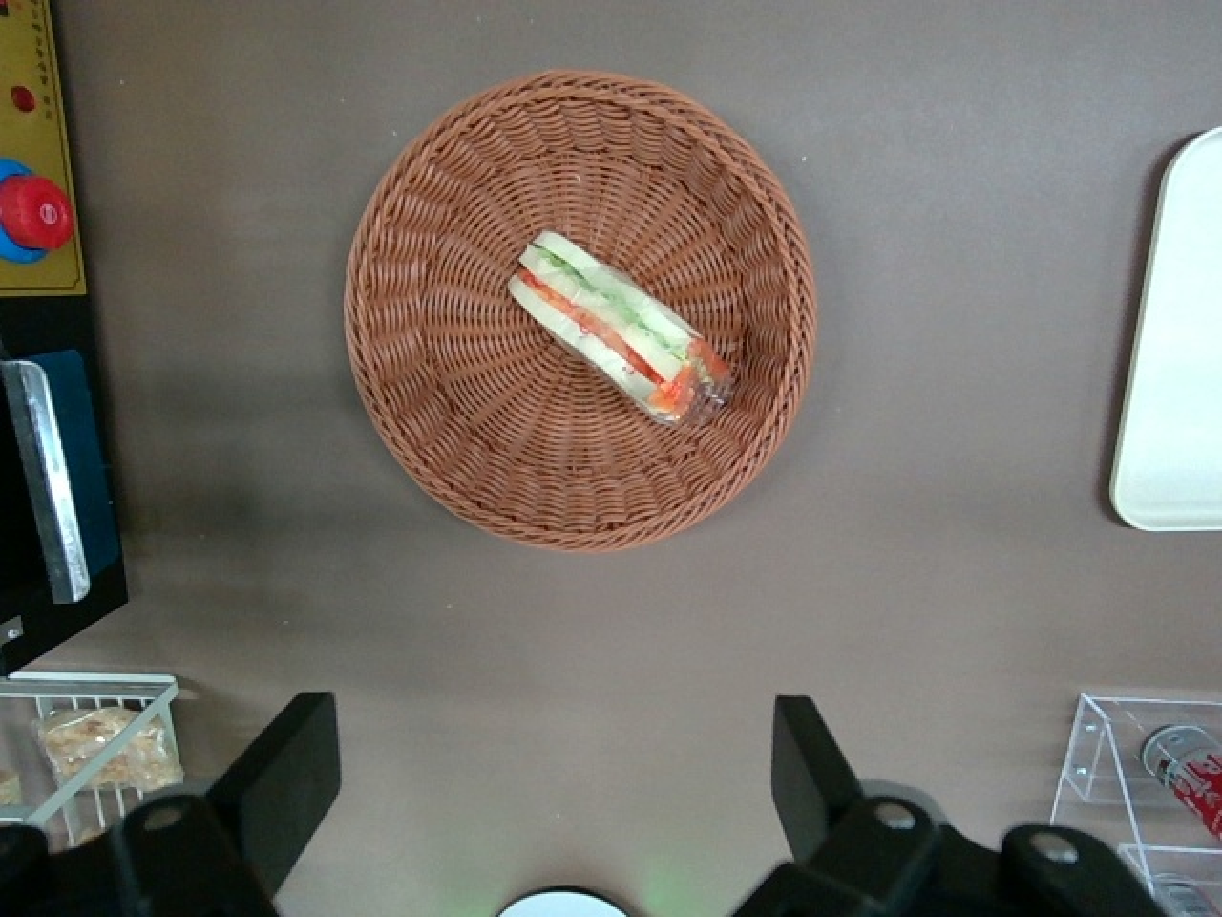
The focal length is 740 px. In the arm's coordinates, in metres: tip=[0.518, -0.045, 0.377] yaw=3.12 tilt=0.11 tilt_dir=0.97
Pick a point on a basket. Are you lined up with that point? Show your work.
Basket: pixel (506, 428)
Going straight down, the gripper lands at: (628, 409)
Gap right in the picture ≈ -0.086 m
Gap up in the picture ≈ -0.014 m
Picture right, in the arm's axes = (cos(yaw), sin(yaw)) = (cos(3.12), sin(3.12)) = (-1.000, 0.022)
Picture up, in the arm's axes = (-sin(yaw), cos(yaw)) = (-0.022, -1.000)
Move = gap right × picture right + gap up × picture up = -0.086 × (-1.000, 0.022) + (-0.014) × (-0.022, -1.000) = (0.086, 0.012) m
New position = tip + move = (0.518, -0.045) + (0.086, 0.012) = (0.604, -0.033) m
Length of the move = √(0.086² + 0.012²) = 0.087 m
Lined up (within 0.02 m)? 0.087 ≥ 0.02, so no
